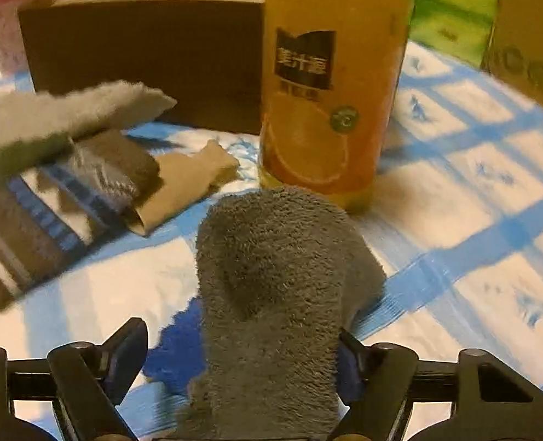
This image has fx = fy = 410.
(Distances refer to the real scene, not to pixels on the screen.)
Could you work out the distance between point [393, 274] and point [434, 142]?

18.3 cm

Could you work out the distance between point [541, 245] and point [313, 97]?

22.0 cm

Could you work out the distance between point [471, 6] and point [443, 102]?

23.1 cm

am i right that point [393, 274] is further from camera than point [466, 338]
Reply YES or NO.

YES

What depth would a depth sensor at the camera report for point [443, 102]?

44.3 cm

Tell me which of point [313, 97] and point [541, 245] is more distant from the lens.

Point [541, 245]

what depth is point [471, 6] at

51.6 cm

